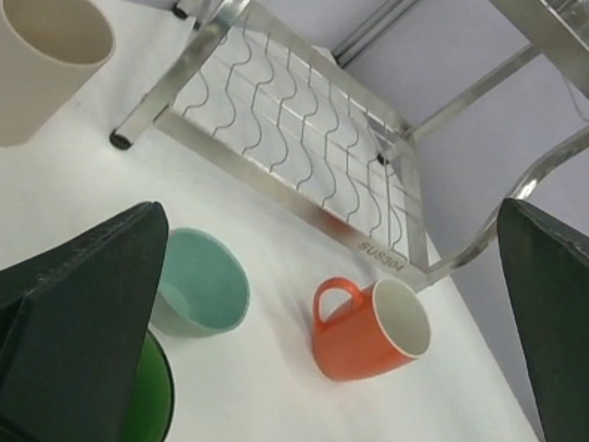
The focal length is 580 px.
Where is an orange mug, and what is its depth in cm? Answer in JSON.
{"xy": [380, 332], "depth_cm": 52.7}
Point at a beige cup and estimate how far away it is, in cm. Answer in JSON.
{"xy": [48, 39], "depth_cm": 48.3}
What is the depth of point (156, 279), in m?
0.143
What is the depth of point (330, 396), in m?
0.577
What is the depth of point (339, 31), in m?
1.022
